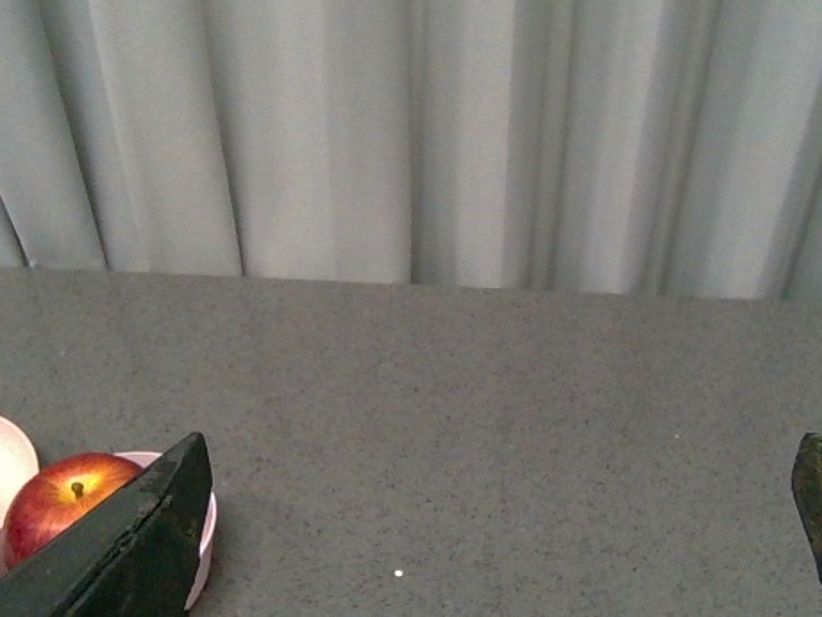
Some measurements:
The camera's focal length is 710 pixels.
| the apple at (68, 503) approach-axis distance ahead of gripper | 0.172 meters |
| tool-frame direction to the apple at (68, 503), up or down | down |
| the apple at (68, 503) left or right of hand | left |
